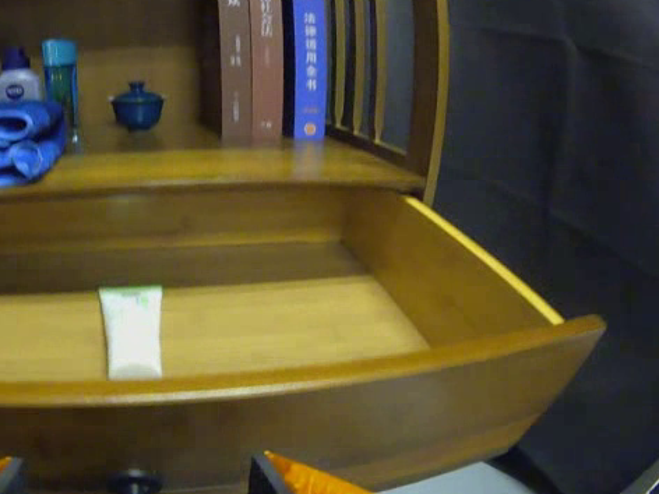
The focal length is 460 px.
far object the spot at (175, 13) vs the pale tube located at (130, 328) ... spot at (175, 13)
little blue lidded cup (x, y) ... (137, 105)
